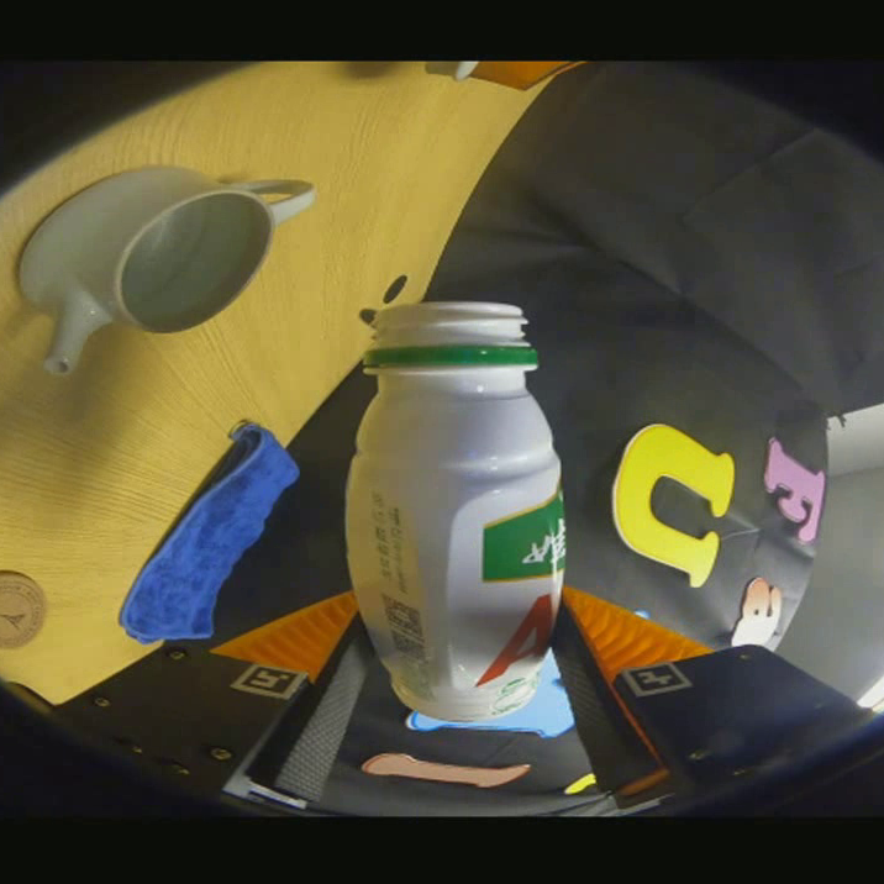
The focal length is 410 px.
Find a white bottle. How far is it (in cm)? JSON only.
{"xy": [454, 472], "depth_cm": 8.2}
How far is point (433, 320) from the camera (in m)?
0.081
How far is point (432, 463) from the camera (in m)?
0.083
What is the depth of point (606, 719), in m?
0.070
